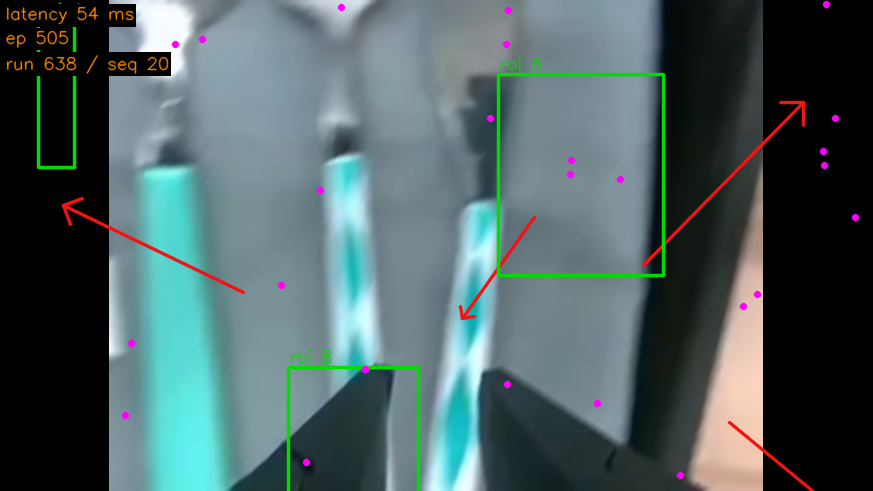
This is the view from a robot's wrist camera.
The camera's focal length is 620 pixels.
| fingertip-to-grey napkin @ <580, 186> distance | 6.3cm. |
